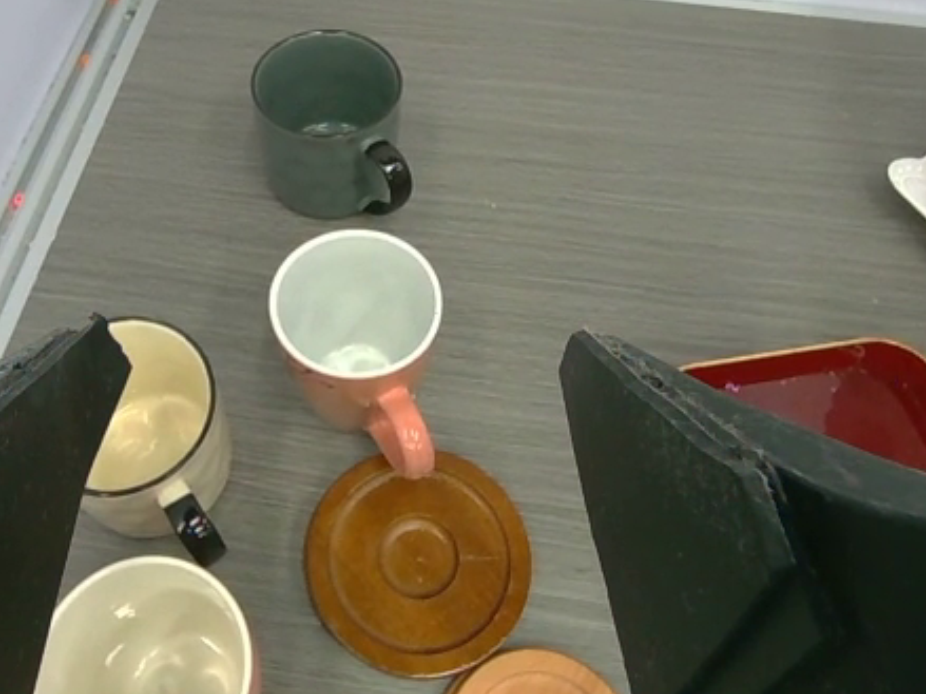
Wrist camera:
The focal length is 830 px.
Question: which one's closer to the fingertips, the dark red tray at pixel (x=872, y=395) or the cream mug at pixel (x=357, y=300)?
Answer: the cream mug

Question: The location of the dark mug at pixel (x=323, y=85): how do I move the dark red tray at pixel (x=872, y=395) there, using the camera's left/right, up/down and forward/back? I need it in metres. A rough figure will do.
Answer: 0.32 m left, then 0.19 m up, then 0.07 m forward

